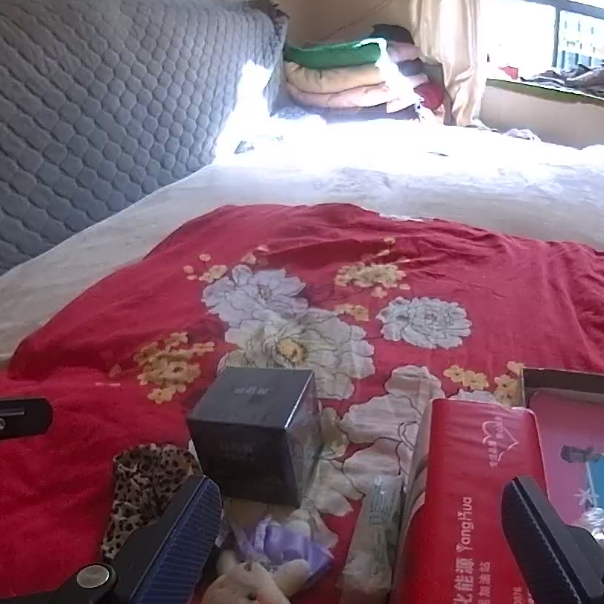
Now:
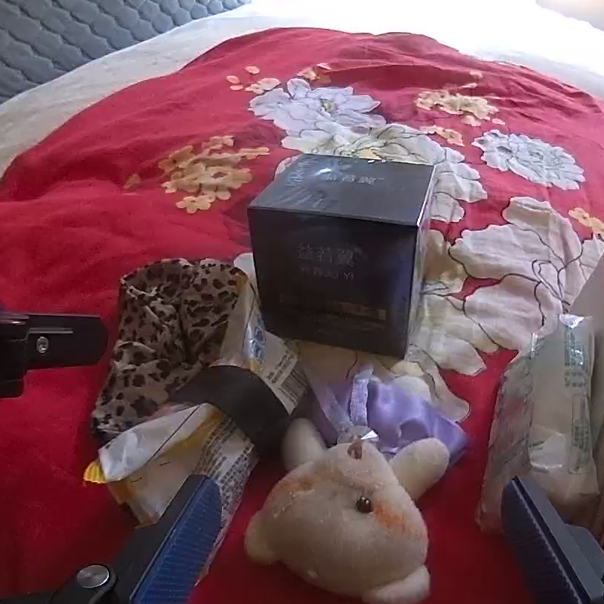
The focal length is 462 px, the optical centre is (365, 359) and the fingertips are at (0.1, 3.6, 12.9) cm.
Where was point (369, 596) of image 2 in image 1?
out of view
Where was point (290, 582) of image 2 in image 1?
out of view
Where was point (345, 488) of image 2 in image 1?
[241, 587]
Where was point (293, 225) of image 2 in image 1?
[215, 428]
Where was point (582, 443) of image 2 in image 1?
[379, 558]
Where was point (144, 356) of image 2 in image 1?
[132, 511]
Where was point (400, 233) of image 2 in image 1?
[279, 432]
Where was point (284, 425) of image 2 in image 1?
[216, 553]
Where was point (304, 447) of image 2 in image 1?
[227, 566]
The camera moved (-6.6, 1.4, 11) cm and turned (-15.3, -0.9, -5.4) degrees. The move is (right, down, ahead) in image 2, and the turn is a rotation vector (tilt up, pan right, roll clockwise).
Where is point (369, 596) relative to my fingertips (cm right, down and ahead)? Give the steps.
Same point in image 1: out of view, so can't triangulate
Depth ≈ 13.0 cm
Right of the camera ≈ 0.1 cm
Down from the camera ≈ 7.3 cm
From the fingertips = (right, down, depth) − fingertips = (0.1, 7.3, 13.0) − (0.1, 3.6, 12.9) = (0.0, 3.7, 0.1) cm
Is that point where the fingertips would close? no
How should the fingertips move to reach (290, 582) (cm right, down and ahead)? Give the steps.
Same point in image 1: out of view, so can't triangulate
Depth ≈ 14.4 cm
Right of the camera ≈ -2.6 cm
Down from the camera ≈ 7.6 cm
From the fingertips = (right, down, depth) − fingertips = (-2.6, 7.6, 14.4) − (0.1, 3.6, 12.9) = (-2.7, 4.0, 1.5) cm
Is that point where the fingertips would close? no
